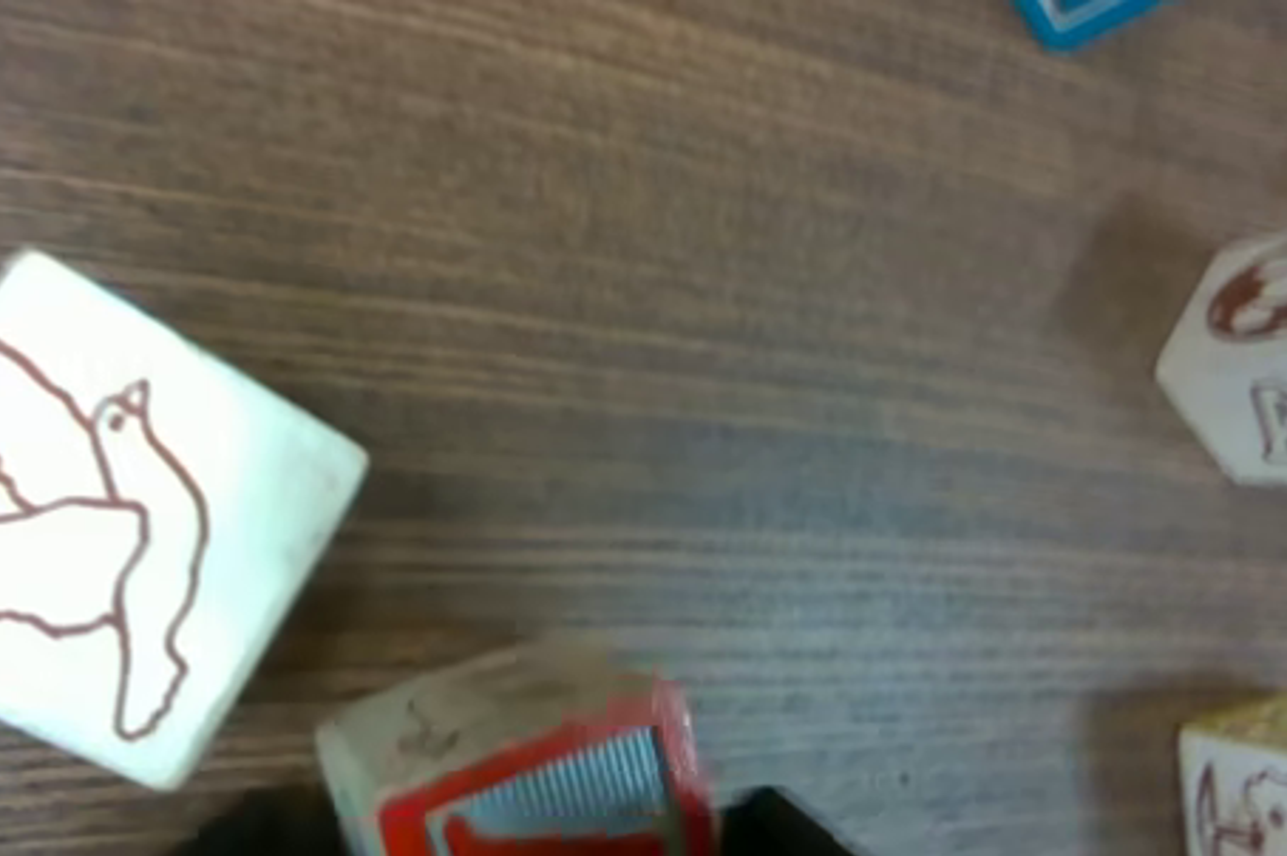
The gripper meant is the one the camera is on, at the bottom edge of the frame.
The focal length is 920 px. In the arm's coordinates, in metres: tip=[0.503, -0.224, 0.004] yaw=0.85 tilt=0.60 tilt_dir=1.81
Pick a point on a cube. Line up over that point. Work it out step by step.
Cube: pixel (545, 826)
Going straight down, the gripper lands at: (507, 837)
Offset right in the image ≈ -0.004 m
Offset up in the image ≈ 0.008 m
Image right, in the arm's axes = (cos(yaw), sin(yaw)) = (cos(0.85), sin(0.85)) = (0.660, 0.751)
Image up, in the arm's axes = (-sin(yaw), cos(yaw)) = (-0.751, 0.660)
Move = offset right * image right + offset up * image up = -0.004 * (0.660, 0.751) + 0.008 * (-0.751, 0.660) = (-0.009, 0.002) m
Target = tip + move = (0.503, -0.224) + (-0.009, 0.002) = (0.494, -0.222) m
Distance to move = sqrt((-0.009)^2 + 0.002^2) = 0.009 m
Already lined up (within 0.02 m)? 0.009 < 0.02, so yes
